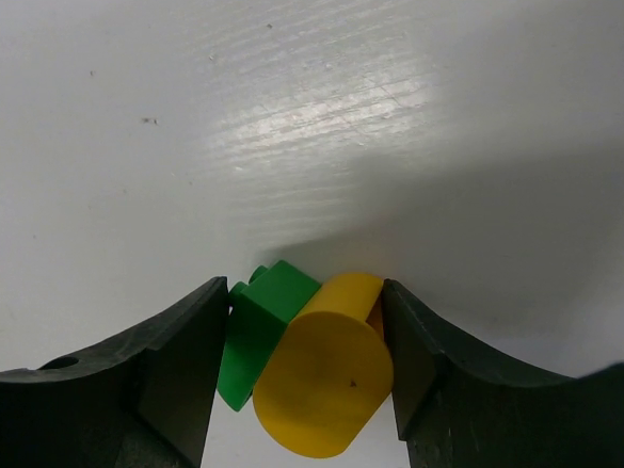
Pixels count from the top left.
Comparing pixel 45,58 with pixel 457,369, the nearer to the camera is pixel 457,369.
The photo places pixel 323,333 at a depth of 12.9 cm.
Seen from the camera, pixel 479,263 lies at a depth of 14.0 cm.
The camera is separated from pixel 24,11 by 17.0 cm.
